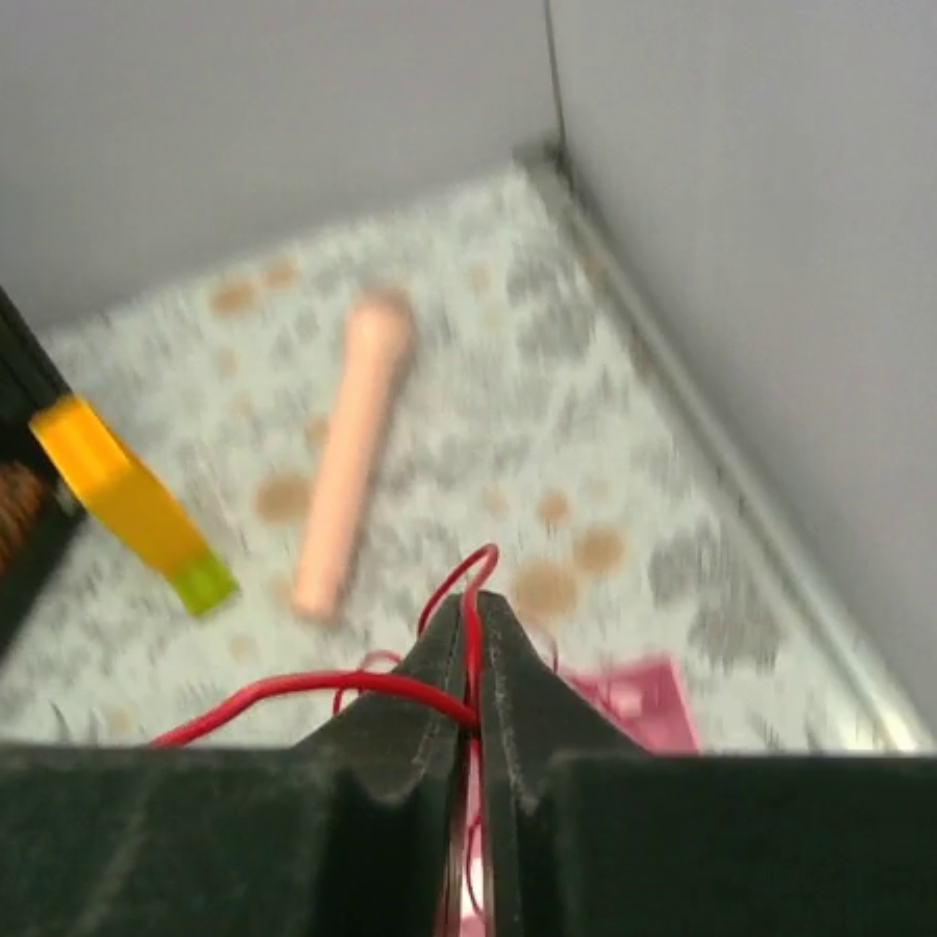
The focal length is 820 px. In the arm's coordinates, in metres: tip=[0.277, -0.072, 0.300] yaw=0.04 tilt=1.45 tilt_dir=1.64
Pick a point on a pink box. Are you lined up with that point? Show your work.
Pink box: pixel (640, 696)
Where the gripper would land if lowered straight down: (582, 872)
Offset right in the image ≈ 0.034 m
Offset up in the image ≈ 0.065 m
Image right, in the arm's axes = (cos(yaw), sin(yaw)) = (cos(0.04), sin(0.04)) = (0.999, 0.040)
Image up, in the arm's axes = (-sin(yaw), cos(yaw)) = (-0.040, 0.999)
Move = offset right × image right + offset up × image up = 0.034 × (0.999, 0.040) + 0.065 × (-0.040, 0.999) = (0.031, 0.066) m
Target = tip + move = (0.277, -0.072) + (0.031, 0.066) = (0.308, -0.006) m
Distance to move = √(0.031² + 0.066²) = 0.073 m
Lined up (within 0.02 m)? 0.073 ≥ 0.02, so no
